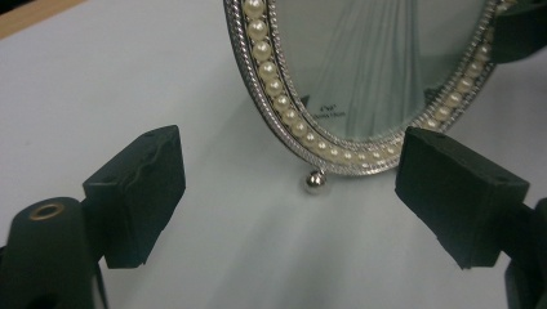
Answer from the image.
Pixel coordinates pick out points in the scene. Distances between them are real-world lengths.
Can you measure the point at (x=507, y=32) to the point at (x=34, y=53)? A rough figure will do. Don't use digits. thirty-two centimetres
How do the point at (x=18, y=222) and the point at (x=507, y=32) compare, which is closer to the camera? the point at (x=18, y=222)
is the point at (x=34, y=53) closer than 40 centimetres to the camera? yes
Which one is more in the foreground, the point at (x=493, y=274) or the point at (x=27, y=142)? the point at (x=493, y=274)
